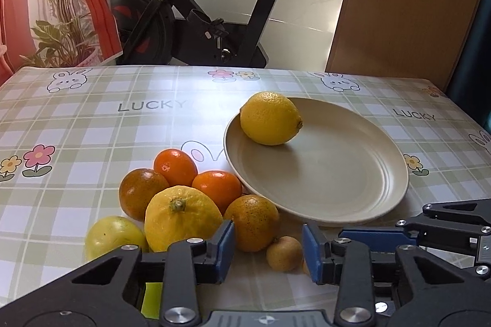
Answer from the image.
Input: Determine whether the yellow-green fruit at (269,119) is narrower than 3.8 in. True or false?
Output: true
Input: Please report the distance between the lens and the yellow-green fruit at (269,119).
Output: about 11.3 in
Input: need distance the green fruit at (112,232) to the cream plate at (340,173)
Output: about 8.8 in
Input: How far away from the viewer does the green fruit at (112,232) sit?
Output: about 6.6 in
